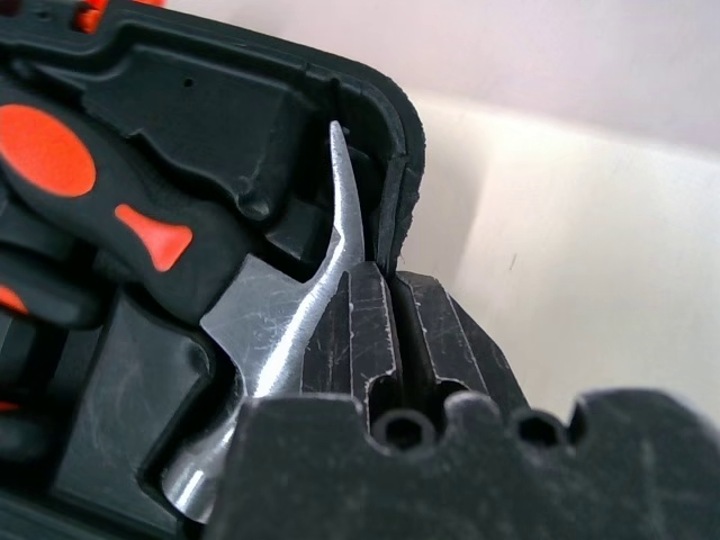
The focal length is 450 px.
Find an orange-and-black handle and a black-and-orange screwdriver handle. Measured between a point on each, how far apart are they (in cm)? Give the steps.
Orange-and-black handle: at (36, 289), depth ~ 11.9 cm
Black-and-orange screwdriver handle: at (79, 174), depth ~ 11.7 cm
Gap in the image plane ~ 3.3 cm
Depth gap = 11.9 - 11.7 = 0.2 cm
Straight-line distance = sqrt(gap in the image plane**2 + depth gap**2) = sqrt(3.3**2 + 0.2**2) = 3.3 cm
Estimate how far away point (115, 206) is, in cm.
11.4
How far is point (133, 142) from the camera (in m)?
0.123
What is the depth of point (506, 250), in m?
0.151
